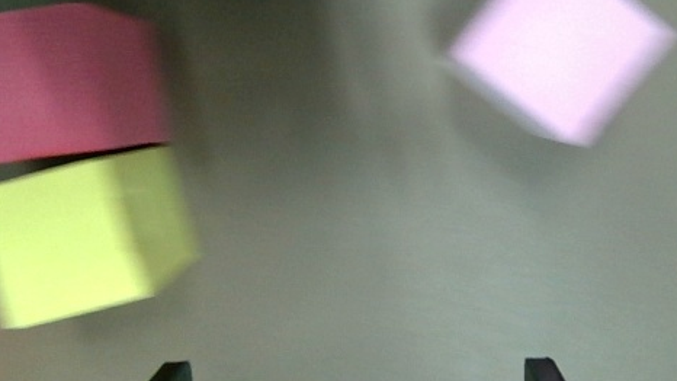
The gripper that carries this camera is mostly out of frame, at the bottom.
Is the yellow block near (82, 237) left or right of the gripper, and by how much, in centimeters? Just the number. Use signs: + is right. -11.7
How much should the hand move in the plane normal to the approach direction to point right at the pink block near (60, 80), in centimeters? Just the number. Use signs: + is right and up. [-12.4, 8.6]
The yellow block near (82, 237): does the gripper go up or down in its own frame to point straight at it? up
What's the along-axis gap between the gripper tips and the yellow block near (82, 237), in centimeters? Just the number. 6.8
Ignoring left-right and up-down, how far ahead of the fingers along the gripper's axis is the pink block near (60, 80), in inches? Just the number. 2.8
